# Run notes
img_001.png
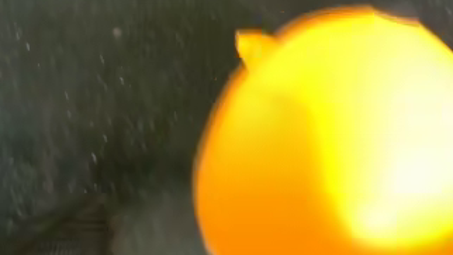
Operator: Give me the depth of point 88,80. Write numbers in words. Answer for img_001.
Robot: Ten inches.
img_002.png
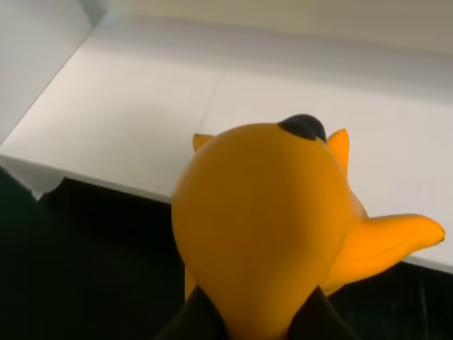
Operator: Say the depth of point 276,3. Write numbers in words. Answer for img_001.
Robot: Nine inches.
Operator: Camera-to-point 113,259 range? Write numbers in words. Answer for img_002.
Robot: Fourteen inches.
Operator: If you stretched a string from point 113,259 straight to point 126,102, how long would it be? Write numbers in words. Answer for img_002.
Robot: Six inches.
